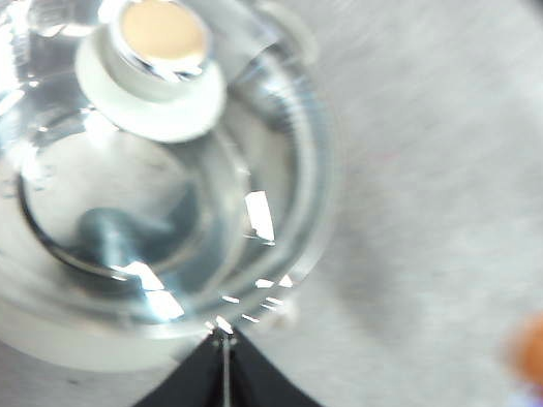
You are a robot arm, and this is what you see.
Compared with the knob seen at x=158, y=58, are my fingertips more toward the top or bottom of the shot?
bottom
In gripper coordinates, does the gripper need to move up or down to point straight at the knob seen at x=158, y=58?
up
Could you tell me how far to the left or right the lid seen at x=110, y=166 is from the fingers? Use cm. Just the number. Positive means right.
-9.1
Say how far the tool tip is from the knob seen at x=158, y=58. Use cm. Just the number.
13.7
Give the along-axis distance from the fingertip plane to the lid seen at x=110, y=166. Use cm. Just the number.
25.8
